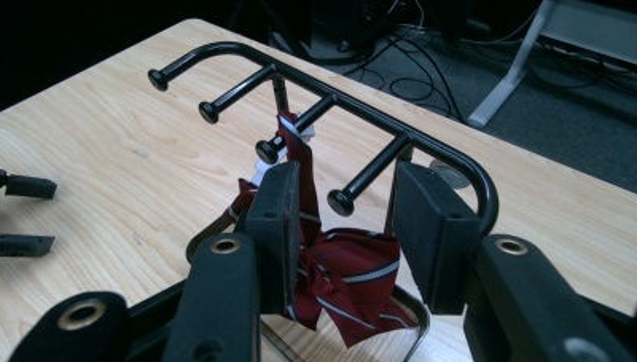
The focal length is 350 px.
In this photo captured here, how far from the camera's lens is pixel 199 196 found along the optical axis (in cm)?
37.7

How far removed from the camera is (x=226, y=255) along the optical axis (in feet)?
0.22

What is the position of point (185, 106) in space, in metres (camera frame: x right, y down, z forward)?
(-0.184, -0.104, 0.478)

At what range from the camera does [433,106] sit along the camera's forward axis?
4.804ft

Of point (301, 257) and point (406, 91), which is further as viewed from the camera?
point (406, 91)

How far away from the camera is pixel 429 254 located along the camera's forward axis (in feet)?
0.27

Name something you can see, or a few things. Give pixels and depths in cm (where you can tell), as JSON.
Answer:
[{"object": "rack", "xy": [312, 85], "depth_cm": 18.5}, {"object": "tie", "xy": [349, 281]}]

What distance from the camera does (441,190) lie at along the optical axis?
86 mm

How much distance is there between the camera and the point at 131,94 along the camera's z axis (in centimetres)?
49.7

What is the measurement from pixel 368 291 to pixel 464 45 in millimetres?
1879

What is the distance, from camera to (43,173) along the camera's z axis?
40.5cm

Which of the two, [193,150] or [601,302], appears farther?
[193,150]

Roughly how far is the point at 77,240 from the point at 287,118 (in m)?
0.31

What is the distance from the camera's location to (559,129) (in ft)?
4.48

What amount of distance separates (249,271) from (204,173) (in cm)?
35.7

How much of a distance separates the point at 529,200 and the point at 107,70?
2.001 ft

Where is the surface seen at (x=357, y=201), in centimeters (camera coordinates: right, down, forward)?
(4.1, 2.2, 36.8)

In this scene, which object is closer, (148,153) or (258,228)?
(258,228)
